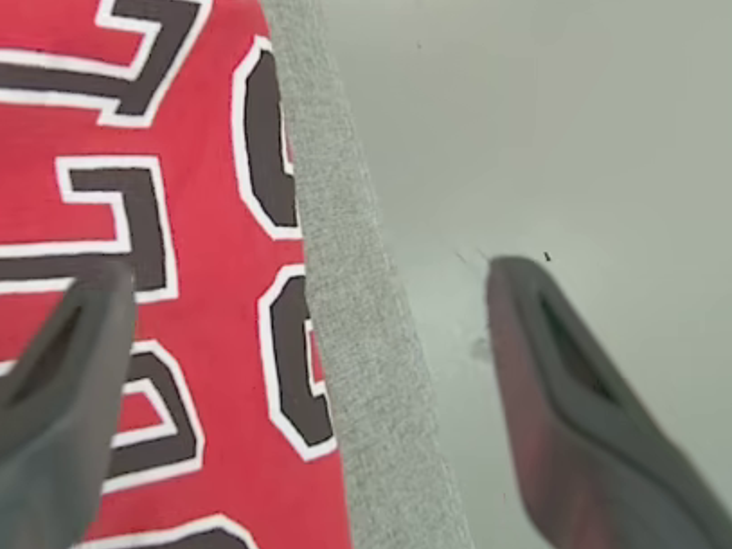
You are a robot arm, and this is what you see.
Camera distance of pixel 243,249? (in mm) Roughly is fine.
173 mm
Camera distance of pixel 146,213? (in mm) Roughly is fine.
156 mm
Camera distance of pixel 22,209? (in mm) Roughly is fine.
140 mm
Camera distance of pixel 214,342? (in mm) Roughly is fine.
165 mm
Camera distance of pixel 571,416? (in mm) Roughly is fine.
85 mm
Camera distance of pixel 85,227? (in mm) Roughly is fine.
147 mm
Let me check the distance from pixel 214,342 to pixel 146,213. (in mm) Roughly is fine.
28 mm
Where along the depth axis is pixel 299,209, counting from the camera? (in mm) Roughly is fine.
202 mm
